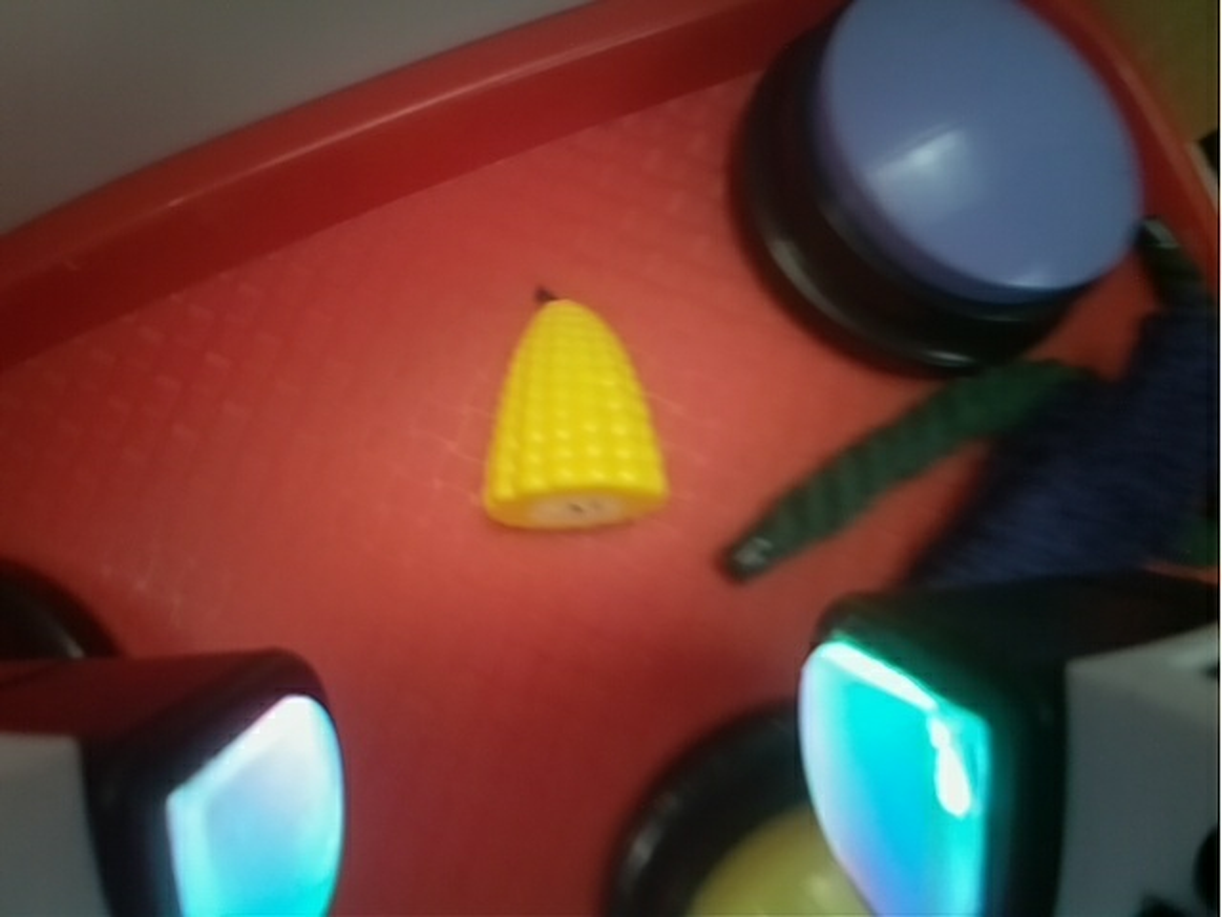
**Question:** Report the point-to-point distance between the red tray located at (256, 339) and the small yellow ribbed corn-like toy located at (575, 459). Report lengths in centimetres.
**Answer:** 7.8 centimeters.

**Question:** What's the biggest dimension of the small yellow ribbed corn-like toy (centimetres)?
**Answer:** 4.2 centimeters.

**Question:** What's the minimum gripper opening that fits around the small yellow ribbed corn-like toy (centimetres)?
**Answer:** 2.6 centimeters.

